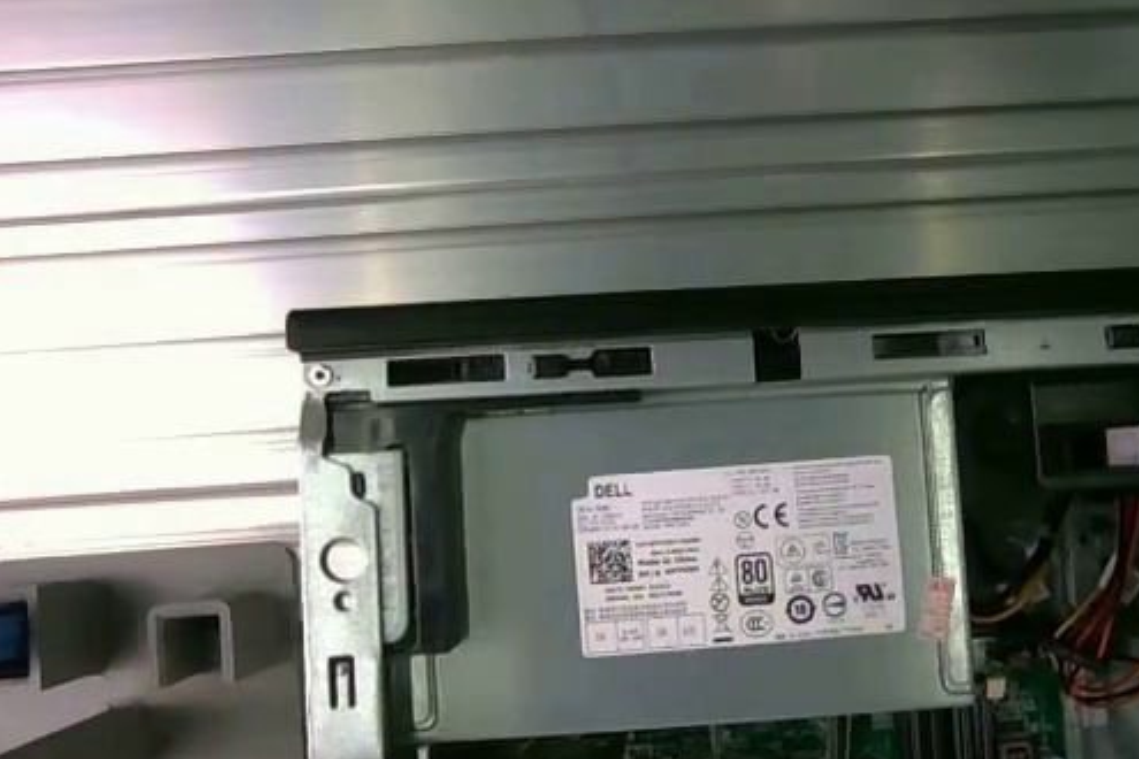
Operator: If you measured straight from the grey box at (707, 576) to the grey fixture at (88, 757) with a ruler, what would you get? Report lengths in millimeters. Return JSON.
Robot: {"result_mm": 247}
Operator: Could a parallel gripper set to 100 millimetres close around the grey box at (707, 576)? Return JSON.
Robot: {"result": true}
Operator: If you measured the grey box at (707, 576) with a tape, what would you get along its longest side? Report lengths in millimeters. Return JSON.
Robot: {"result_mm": 119}
